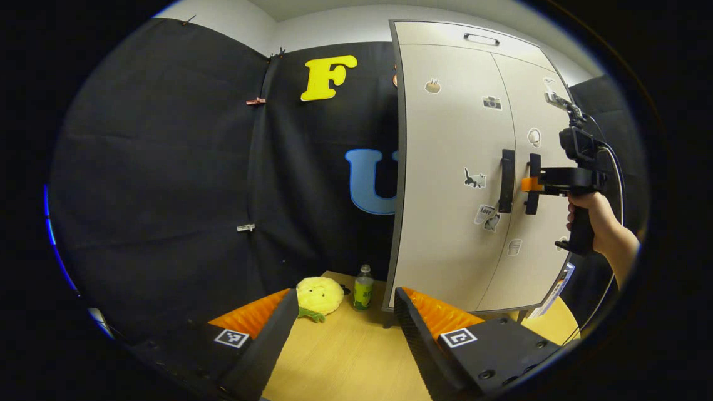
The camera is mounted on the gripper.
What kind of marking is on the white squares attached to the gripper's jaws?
Black-and-white square marker patterns
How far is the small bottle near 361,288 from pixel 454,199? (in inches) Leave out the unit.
17.6
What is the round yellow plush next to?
The round yellow plush is next to a small bottle with a green label.
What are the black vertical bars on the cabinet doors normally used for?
They are handles for pulling the doors open and closed.
